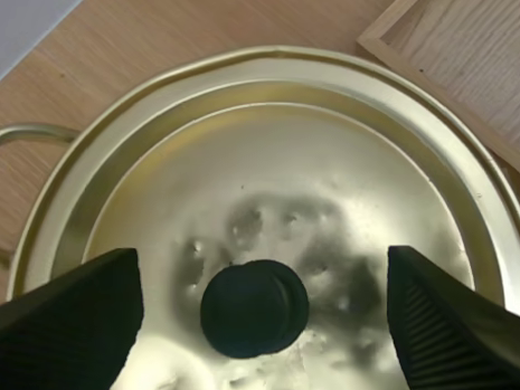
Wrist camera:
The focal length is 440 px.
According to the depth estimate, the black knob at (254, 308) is 11.0 centimeters from the camera.
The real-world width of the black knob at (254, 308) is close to 2.3 centimeters.
